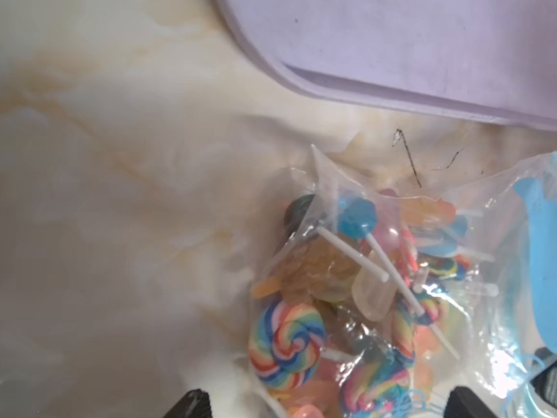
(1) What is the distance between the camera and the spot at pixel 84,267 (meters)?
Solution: Close to 0.089 m.
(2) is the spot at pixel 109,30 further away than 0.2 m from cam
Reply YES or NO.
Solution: NO
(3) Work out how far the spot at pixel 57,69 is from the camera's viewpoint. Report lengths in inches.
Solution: The depth is 3.3 in.
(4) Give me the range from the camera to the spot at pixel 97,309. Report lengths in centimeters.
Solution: Roughly 9.1 cm.
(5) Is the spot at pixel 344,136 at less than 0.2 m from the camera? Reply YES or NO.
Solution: YES
